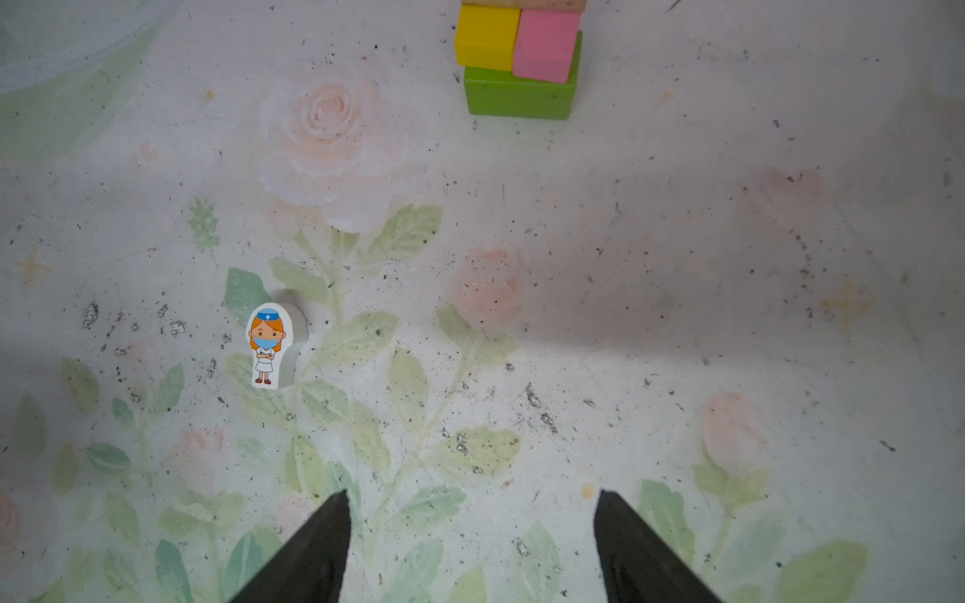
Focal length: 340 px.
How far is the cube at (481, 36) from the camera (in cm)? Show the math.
True size ≈ 2.9 cm
Endpoints: (457, 34), (514, 40)
Apparent size = √((514 − 457)² + (40 − 34)²) = 57 px
Distance = focal length × true size ÷ apparent size = 340 × 2.9 ÷ 57 = 17.3 cm
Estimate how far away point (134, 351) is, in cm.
23.6
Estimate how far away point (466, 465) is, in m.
0.210
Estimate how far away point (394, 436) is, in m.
0.215
